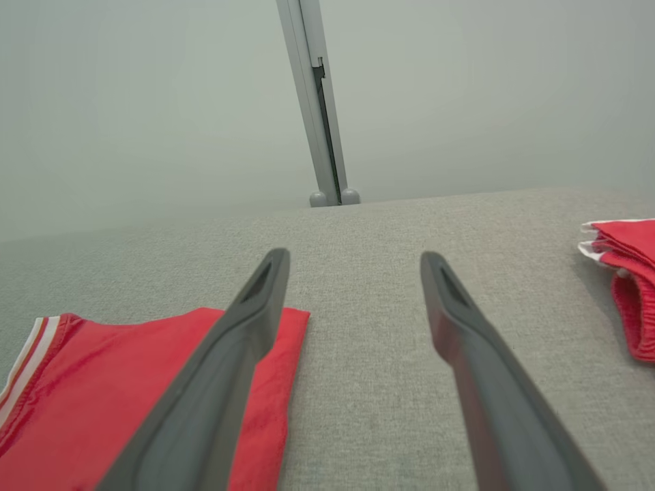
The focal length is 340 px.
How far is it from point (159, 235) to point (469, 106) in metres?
0.55

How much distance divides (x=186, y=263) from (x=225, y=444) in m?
0.34

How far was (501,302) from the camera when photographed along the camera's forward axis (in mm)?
249

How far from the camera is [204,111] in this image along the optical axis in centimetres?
67.4

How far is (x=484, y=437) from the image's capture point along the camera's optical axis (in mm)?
59

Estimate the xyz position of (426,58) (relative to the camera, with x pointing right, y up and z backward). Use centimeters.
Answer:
(17.1, 32.3, -55.3)

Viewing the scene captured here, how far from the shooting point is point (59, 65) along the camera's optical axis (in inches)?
26.23

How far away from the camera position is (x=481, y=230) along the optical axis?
332mm

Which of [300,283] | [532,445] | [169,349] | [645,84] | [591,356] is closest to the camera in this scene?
[532,445]

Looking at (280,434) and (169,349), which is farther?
(169,349)

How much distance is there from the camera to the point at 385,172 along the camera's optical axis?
687 mm

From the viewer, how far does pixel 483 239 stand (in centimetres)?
31.9

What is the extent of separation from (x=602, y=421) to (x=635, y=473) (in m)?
0.03

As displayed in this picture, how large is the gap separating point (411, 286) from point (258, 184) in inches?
21.52

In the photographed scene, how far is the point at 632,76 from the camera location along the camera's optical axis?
0.50 m

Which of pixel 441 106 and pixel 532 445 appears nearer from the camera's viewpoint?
pixel 532 445

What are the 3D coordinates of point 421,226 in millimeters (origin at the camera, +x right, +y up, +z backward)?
(103, 21, -358)

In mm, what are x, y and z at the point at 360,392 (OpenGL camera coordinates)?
(21, -94, -212)

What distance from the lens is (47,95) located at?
0.71 meters

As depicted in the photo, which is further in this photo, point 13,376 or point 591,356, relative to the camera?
point 13,376

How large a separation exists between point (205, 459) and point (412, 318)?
213mm

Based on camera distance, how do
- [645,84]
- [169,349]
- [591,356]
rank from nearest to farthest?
[591,356] → [169,349] → [645,84]

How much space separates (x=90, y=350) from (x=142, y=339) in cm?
3.7
